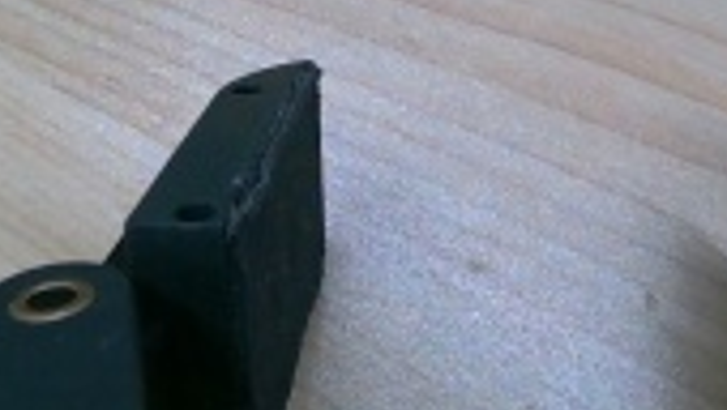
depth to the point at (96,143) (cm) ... 11.9
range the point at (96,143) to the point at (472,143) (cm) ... 4.7
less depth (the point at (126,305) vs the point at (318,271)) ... point at (126,305)
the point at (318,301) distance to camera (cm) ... 10.7
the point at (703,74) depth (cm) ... 12.1
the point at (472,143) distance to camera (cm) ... 11.7
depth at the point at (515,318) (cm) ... 10.5
